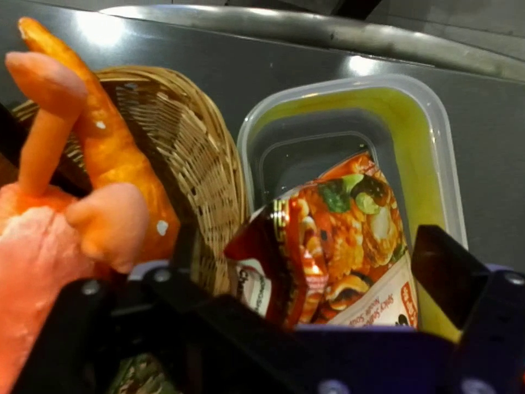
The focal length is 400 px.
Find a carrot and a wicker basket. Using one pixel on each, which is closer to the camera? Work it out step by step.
Carrot: pixel (116, 160), depth ≈ 19.8 cm
Wicker basket: pixel (171, 115), depth ≈ 23.2 cm
Compare the depths: 19.8 < 23.2
Closer to the camera: carrot
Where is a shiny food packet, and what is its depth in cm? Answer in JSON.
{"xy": [318, 255], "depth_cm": 18.0}
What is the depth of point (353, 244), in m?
0.204
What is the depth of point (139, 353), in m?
0.115
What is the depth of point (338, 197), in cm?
20.8
